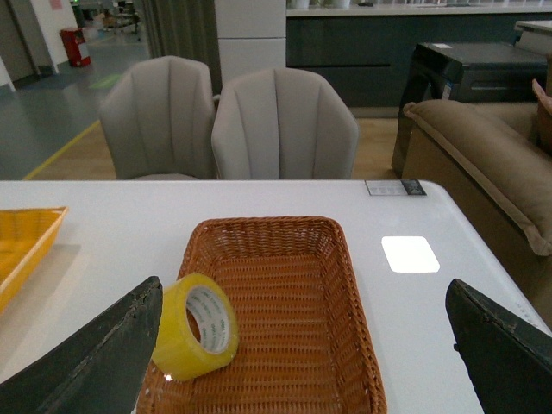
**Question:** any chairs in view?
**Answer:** Yes, two grey ones

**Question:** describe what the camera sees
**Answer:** A white table with a brown basket holding a yellow roll, an orange-yellow container at the left edge, chairs and a brown sofa behind, and dark gripper fingers at the lower corners.

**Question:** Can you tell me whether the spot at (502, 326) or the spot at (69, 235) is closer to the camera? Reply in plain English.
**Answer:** It looks like the spot at (502, 326) is nearer.

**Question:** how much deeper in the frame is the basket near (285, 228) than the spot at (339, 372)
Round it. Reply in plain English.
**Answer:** Around 17 cm deeper.

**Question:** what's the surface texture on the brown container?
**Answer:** Woven, wicker-like

